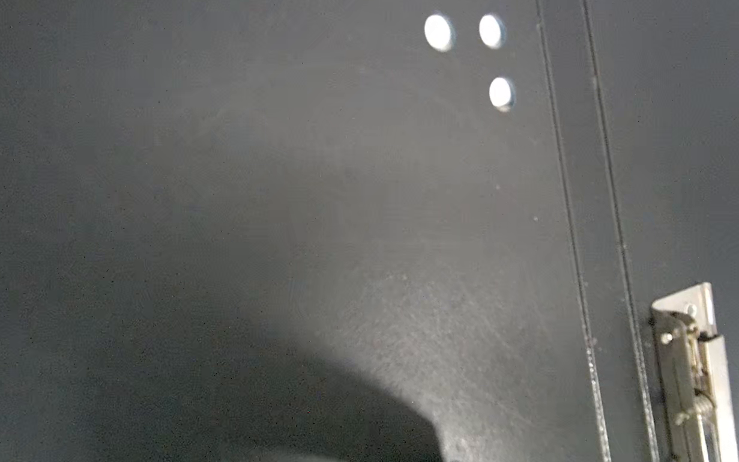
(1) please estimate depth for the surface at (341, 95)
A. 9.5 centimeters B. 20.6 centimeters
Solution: A
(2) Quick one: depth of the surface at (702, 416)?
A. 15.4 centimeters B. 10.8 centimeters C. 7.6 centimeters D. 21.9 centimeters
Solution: B
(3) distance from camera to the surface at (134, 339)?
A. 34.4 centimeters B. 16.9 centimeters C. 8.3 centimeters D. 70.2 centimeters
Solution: C
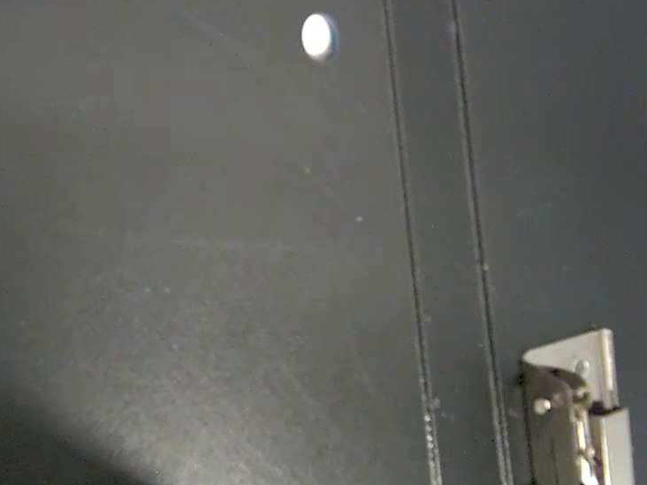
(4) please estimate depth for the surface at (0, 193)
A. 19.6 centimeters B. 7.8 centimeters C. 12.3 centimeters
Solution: B
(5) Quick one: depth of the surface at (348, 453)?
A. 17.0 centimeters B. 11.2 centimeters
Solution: B
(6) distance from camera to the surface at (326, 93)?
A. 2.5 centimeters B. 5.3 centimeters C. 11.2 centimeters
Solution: C
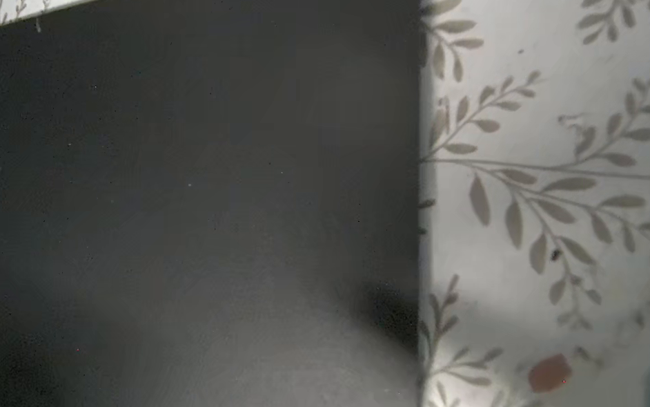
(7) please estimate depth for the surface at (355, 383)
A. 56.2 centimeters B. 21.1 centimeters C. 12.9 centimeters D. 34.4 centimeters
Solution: C
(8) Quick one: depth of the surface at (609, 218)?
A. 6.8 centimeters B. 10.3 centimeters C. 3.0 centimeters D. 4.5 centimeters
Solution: B
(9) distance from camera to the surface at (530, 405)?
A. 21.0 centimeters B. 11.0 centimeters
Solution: B
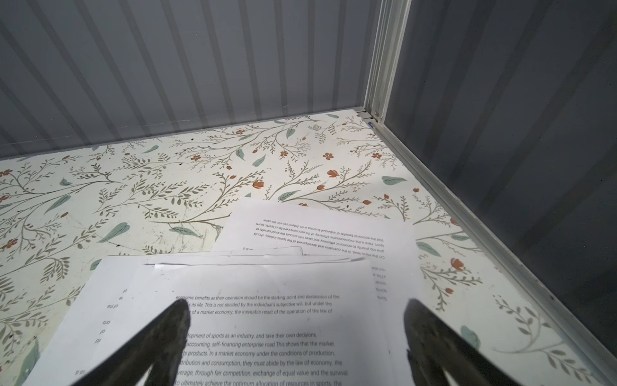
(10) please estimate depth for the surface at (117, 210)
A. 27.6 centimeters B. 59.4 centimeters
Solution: A
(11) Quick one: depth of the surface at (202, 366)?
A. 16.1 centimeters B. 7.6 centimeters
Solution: A
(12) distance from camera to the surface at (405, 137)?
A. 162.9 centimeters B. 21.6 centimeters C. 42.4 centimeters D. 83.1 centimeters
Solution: C
